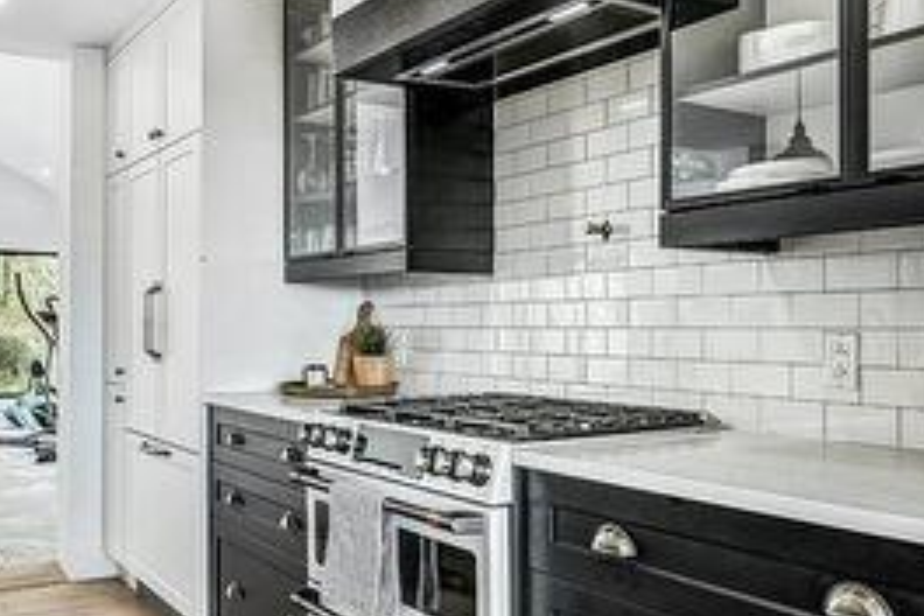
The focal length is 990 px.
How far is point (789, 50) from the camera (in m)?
1.823
